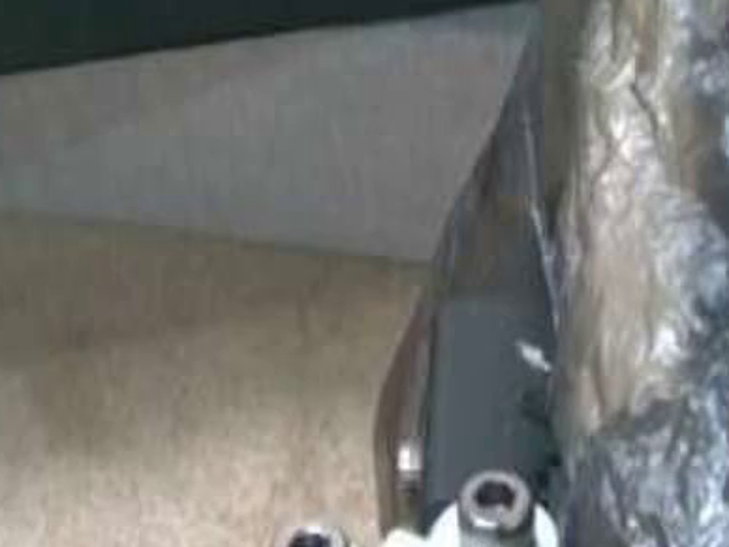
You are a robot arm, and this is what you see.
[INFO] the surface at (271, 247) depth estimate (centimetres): 67
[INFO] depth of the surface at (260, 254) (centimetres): 66
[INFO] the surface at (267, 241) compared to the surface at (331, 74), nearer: surface at (331, 74)
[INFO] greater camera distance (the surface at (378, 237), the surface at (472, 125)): surface at (378, 237)
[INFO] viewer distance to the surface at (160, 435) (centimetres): 60
